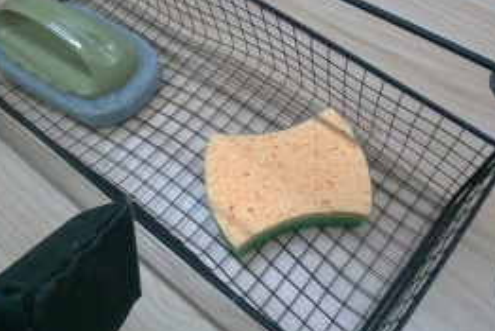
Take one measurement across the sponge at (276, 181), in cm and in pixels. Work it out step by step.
True size ≈ 10.0 cm
Endpoints: (207, 199), (365, 160)
Size in pixels = √((365 - 207)² + (199 - 160)²) = 163 px
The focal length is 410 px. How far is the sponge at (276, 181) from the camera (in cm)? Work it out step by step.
Depth = focal length × true size / size in pixels = 410 × 10.0 / 163 = 25.2 cm
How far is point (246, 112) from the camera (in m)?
0.310
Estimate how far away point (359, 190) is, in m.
0.249
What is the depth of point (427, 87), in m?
0.315
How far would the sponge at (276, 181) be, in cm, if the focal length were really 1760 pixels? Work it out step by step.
Depth = focal length × true size / size in pixels = 1760 × 10.0 / 163 = 108.0 cm
